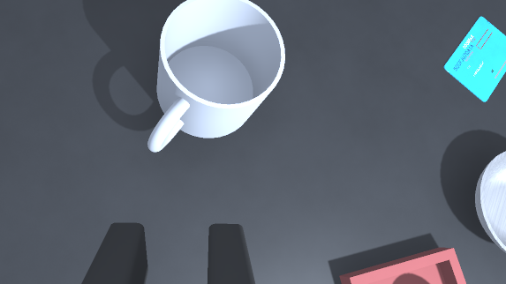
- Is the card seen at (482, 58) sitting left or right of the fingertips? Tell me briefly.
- Going by the photo, right.
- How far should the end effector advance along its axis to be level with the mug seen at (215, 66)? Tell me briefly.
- Approximately 25.4 cm.
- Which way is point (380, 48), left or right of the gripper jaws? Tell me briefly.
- From what I can see, right.
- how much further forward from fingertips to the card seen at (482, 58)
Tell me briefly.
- Looks like 31.5 cm.
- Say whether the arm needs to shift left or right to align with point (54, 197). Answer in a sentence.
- The answer is left.
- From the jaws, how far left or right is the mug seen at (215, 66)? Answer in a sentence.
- It's 0.9 cm right.
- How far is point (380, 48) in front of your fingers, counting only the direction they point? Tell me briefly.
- 30.2 cm.
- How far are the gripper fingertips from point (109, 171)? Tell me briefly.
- 21.6 cm in a straight line.
